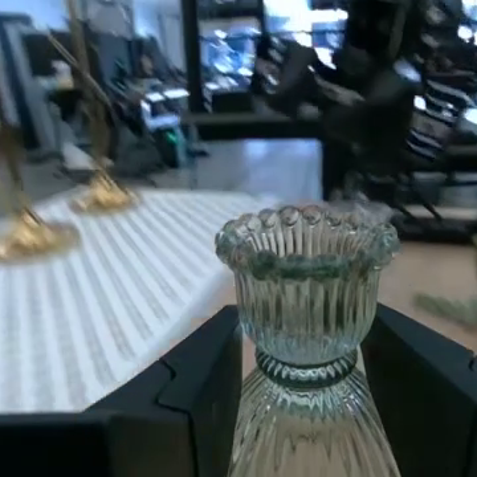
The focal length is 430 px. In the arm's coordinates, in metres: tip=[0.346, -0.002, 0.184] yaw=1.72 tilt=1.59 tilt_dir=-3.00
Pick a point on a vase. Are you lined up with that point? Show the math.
Vase: pixel (321, 240)
Where the gripper would land if lowered straight down: (294, 472)
Offset right in the image ~ 0.006 m
Offset up in the image ~ 0.006 m
Image right, in the arm's axes = (cos(yaw), sin(yaw)) = (cos(1.72), sin(1.72)) = (-0.149, 0.989)
Image up, in the arm's axes = (-sin(yaw), cos(yaw)) = (-0.989, -0.149)
Move = offset right * image right + offset up * image up = 0.006 * (-0.149, 0.989) + 0.006 * (-0.989, -0.149) = (-0.007, 0.005) m
New position = tip + move = (0.346, -0.002) + (-0.007, 0.005) = (0.339, 0.003) m
Distance to move = sqrt((-0.007)**2 + 0.005**2) = 0.009 m
Lined up (within 0.02 m)? 0.009 < 0.02, so yes
